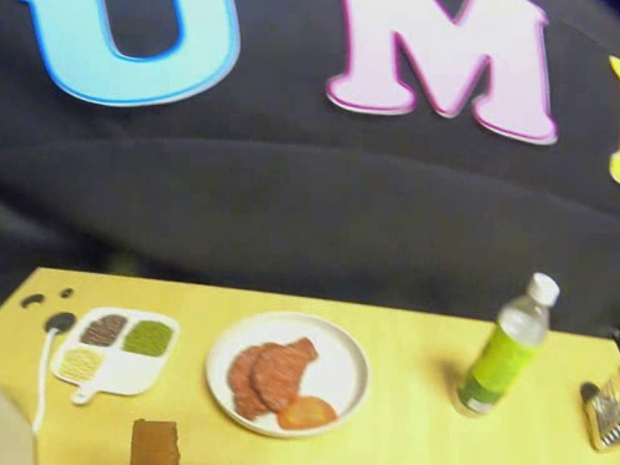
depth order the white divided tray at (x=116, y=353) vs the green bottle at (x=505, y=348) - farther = white divided tray
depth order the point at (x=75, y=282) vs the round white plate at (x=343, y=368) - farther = point at (x=75, y=282)
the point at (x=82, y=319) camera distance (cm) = 52.4
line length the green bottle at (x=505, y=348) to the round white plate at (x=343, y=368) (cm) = 21.3
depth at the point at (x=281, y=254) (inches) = 25.7
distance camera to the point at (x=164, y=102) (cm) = 52.8
